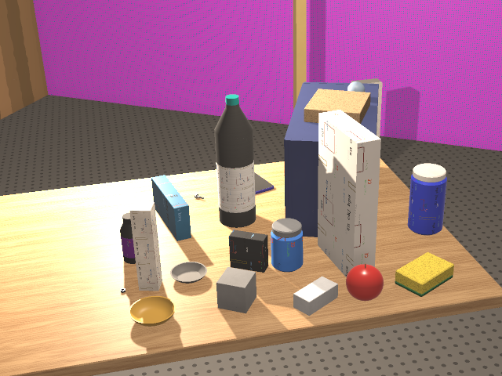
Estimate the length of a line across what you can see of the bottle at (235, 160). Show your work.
Physical size ≈ 8.4 cm
Opposite edges: (217, 161), (253, 160)
Size in pixels = √((253 − 217)² + (161 − 160)²) = 36 px
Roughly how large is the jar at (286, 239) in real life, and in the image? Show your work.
Physical size ≈ 11.4 cm
Opposite edges: (286, 218), (286, 272)
Size in pixels = 272 − 218 = 54 px
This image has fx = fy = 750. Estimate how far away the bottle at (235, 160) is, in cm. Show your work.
Depth = focal length × physical size / size in pixels = 750 × 8.4 / 36 = 175.0 cm
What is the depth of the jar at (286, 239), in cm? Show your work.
Depth = focal length × physical size / size in pixels = 750 × 11.4 / 54 = 158.3 cm
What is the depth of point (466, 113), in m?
4.06
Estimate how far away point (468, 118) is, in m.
4.06
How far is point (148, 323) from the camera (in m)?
1.40
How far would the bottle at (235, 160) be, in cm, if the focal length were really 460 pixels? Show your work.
Depth = focal length × physical size / size in pixels = 460 × 8.4 / 36 = 107.3 cm
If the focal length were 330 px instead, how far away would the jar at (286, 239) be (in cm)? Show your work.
Depth = focal length × physical size / size in pixels = 330 × 11.4 / 54 = 69.7 cm
